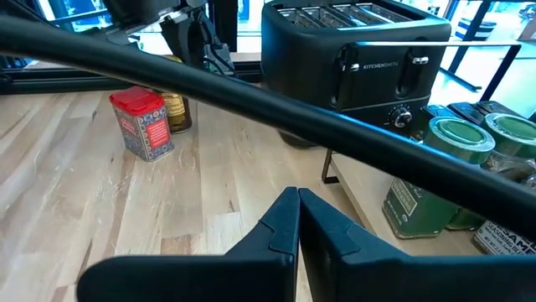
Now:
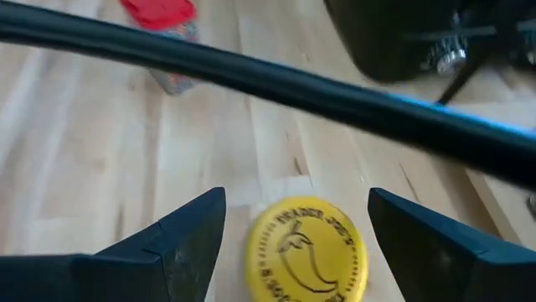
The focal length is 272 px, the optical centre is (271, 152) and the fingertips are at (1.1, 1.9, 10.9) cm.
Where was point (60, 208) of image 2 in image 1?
[42, 245]
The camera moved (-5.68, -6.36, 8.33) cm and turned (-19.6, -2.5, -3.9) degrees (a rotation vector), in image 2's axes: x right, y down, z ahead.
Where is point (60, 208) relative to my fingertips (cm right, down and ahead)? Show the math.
Match in image 1: (42, 245)
Lens distortion: small
Corrected for the turn = (42, 245) rotated by (19.6, 2.5, 3.9) degrees = (69, 133)
Shift in y = 133 - 208 = -75 px
Pixels from centre = 133 - 152 = -19 px
Depth = (focal length × move down - pixels from centre × move ahead) / shift = (272 × (-6.36) - (-19) × 8.33) / (-75) = (-1729.92 - (-158.27)) / (-75) = -1571.65 / (-75) = 21.0 cm
Right of the camera ≈ -16.5 cm
Down from the camera ≈ 4.4 cm
Offset = (right, down, depth) - fingertips = (-16.5, 4.4, 21.0) - (1.1, 1.9, 10.9) = (-17.6, 2.5, 10.1) cm
Is that point where the fingertips would close? no
